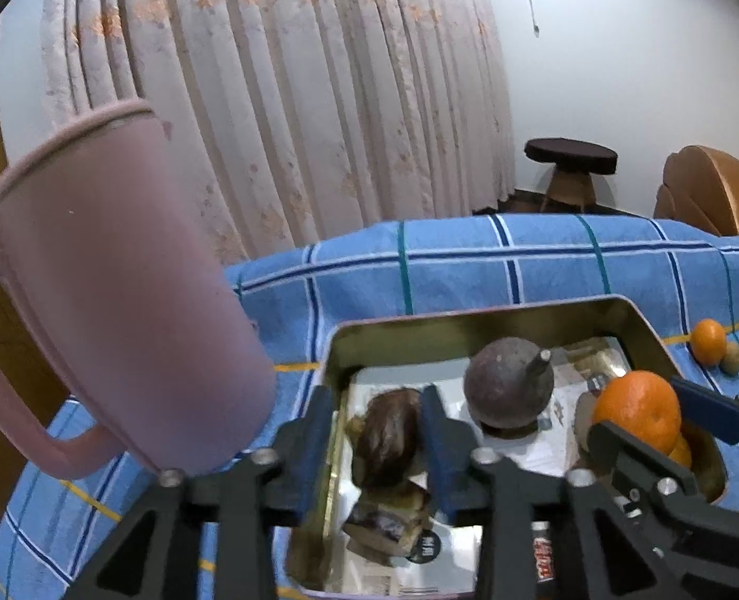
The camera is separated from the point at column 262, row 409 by 20 centimetres.
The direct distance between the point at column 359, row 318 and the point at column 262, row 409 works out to 10 centimetres.
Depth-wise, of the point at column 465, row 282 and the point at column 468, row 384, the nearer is the point at column 468, row 384.
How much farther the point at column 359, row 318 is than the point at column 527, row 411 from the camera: 10 centimetres.
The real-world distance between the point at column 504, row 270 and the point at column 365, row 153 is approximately 99 centimetres.
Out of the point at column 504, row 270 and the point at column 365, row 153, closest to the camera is the point at column 504, row 270.
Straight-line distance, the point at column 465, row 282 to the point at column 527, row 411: 11 centimetres.
